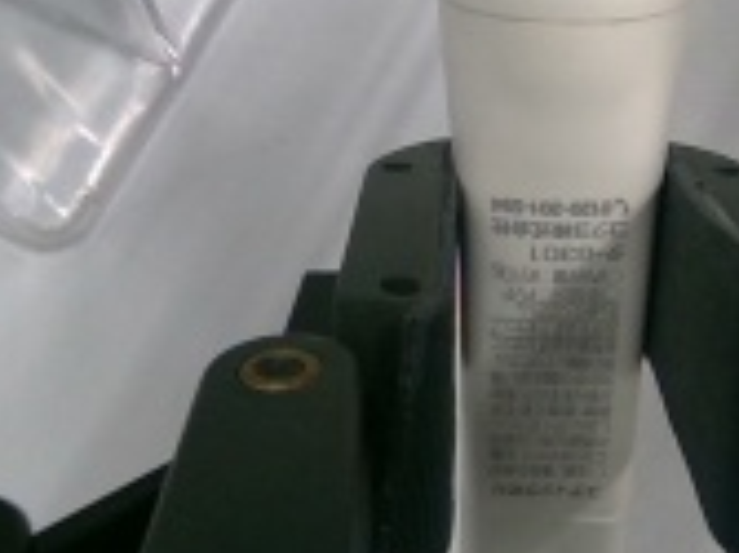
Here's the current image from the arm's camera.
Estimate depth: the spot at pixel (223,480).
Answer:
About 64 mm
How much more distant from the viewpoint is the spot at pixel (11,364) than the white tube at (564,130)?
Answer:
About 94 mm
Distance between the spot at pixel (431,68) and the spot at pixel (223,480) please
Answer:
About 145 mm
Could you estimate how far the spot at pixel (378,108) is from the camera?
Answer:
About 193 mm
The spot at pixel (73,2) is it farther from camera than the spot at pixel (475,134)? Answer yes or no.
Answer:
Yes
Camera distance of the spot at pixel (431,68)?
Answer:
About 196 mm
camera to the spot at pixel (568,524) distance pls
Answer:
About 112 mm
